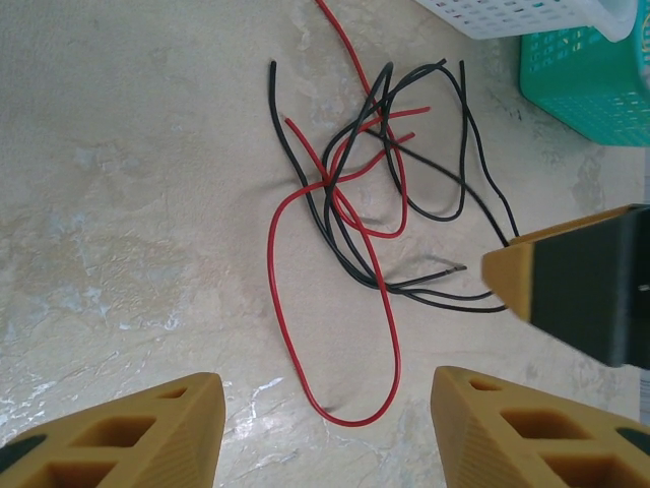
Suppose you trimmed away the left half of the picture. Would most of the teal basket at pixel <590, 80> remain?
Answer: Yes
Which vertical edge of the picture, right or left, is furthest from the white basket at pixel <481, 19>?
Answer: Left
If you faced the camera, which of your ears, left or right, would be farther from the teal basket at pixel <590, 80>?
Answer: Right
